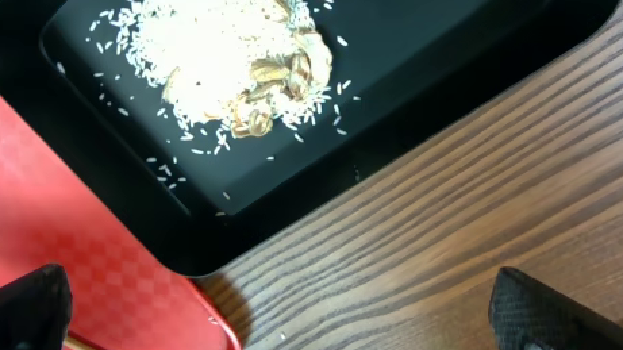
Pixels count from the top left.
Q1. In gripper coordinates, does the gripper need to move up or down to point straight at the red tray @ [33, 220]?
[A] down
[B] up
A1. [A] down

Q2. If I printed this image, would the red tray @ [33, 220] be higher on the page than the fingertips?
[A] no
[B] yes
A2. [B] yes

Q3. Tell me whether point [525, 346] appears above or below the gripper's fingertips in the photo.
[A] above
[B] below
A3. [B] below

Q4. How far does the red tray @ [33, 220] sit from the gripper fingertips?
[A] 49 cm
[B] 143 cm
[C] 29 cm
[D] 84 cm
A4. [C] 29 cm

